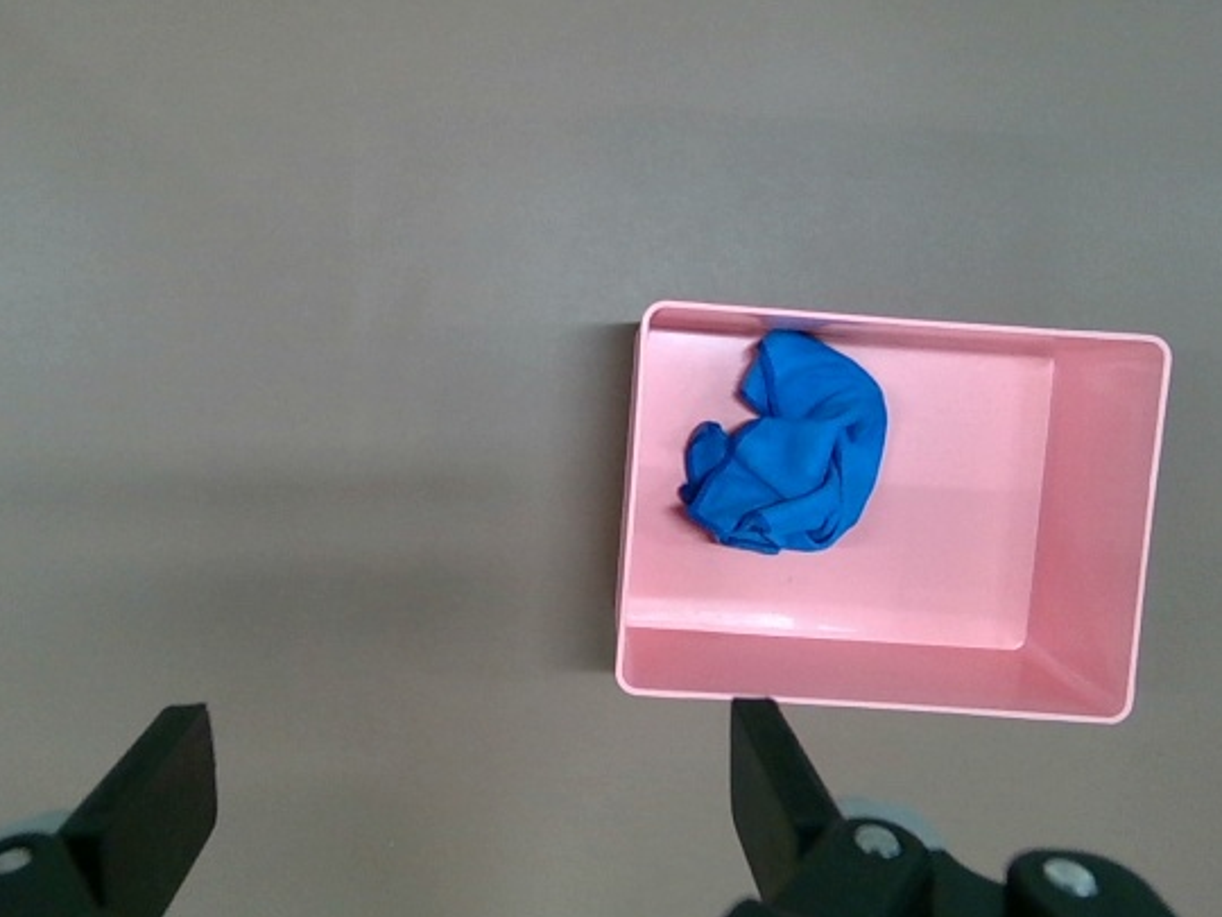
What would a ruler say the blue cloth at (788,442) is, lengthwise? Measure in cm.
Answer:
Approximately 15.4 centimeters.
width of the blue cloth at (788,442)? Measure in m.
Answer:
It's about 0.098 meters across.
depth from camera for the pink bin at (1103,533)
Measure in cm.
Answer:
Roughly 57.3 centimeters.
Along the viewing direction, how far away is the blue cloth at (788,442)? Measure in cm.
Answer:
Maybe 59.2 centimeters.
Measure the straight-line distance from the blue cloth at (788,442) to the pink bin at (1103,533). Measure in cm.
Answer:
~21.3 centimeters
